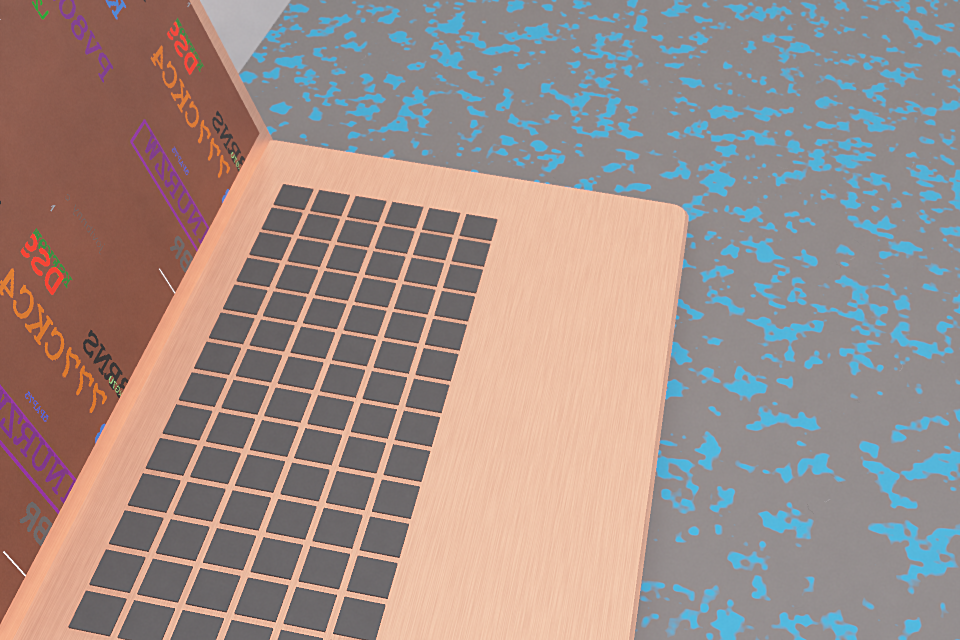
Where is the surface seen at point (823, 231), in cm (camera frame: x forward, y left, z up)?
(67.4, -17.8, 4.6)

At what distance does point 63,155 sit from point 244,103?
15.3 centimetres

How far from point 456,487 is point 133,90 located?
0.747ft

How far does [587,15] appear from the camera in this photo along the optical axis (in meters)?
0.809

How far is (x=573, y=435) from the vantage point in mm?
554

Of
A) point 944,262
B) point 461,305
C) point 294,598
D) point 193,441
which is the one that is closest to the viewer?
point 294,598

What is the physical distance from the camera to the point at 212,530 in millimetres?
512

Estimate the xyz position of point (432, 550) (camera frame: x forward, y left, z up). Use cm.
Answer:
(51.0, 1.9, -9.0)

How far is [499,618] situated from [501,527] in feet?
0.137

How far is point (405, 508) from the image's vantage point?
0.522 m

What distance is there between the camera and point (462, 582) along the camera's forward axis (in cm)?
50.0

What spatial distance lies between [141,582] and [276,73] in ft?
1.157

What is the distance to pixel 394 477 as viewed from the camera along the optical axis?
53.4 cm

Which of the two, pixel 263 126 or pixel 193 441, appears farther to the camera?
pixel 263 126

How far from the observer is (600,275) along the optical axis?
2.051 ft

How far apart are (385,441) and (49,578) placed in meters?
0.143

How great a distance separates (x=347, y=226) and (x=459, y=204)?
0.193 ft

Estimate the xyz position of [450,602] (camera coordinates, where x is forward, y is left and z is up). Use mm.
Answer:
(494, 11, -107)

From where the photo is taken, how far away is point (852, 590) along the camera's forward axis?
520 mm

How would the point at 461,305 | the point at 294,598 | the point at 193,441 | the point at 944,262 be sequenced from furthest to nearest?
the point at 944,262 → the point at 461,305 → the point at 193,441 → the point at 294,598

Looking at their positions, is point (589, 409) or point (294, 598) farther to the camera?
point (589, 409)

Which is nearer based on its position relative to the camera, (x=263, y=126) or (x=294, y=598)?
(x=294, y=598)

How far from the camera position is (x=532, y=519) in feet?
1.714
